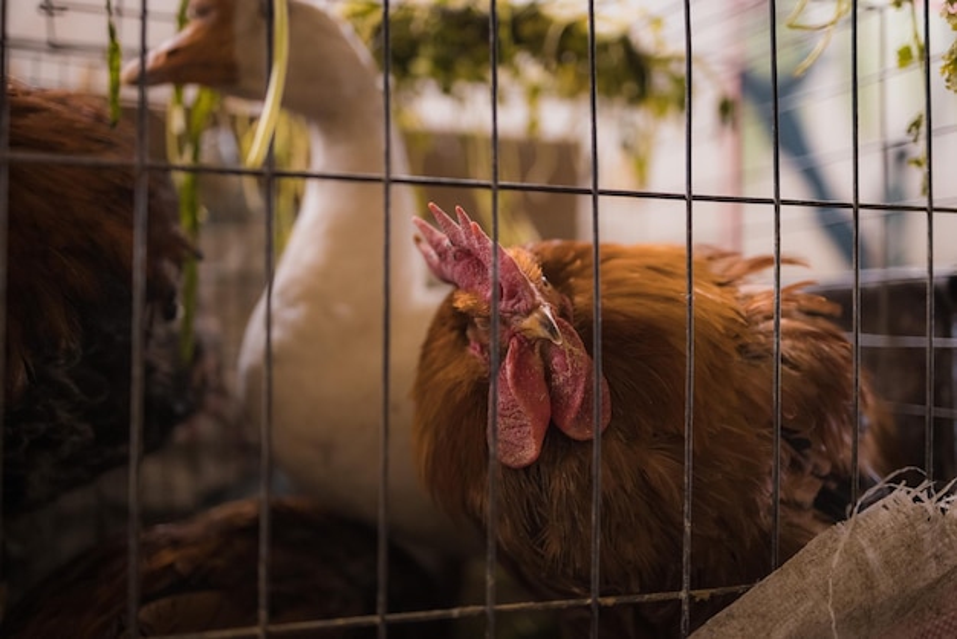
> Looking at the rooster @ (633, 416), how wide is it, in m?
approx. 0.23 meters
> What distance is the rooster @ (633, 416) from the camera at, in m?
approx. 0.69 meters
